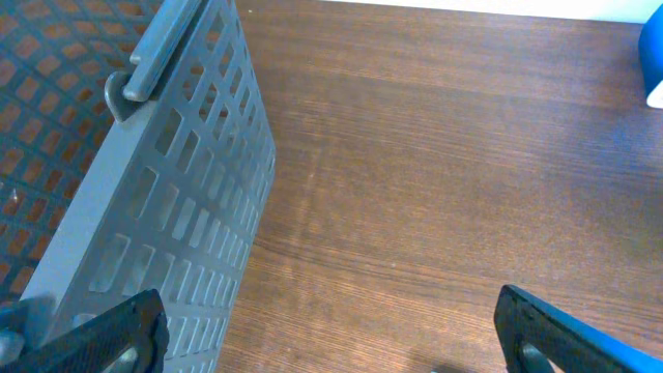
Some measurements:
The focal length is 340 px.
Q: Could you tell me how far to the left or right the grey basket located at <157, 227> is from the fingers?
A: Left 3.9 inches.
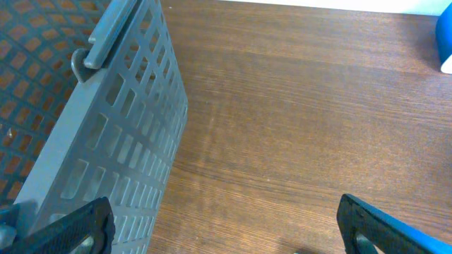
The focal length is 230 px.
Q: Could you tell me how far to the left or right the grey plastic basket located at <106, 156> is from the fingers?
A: Left 3.9 inches.
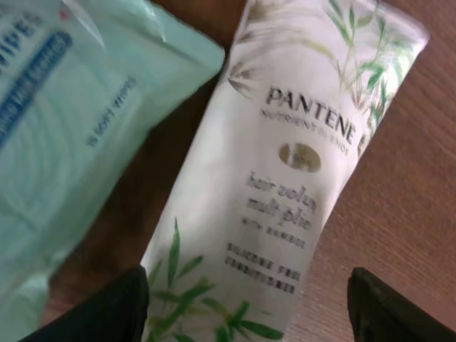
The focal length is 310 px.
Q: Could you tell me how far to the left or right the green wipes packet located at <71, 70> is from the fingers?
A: Left 1.6 inches.
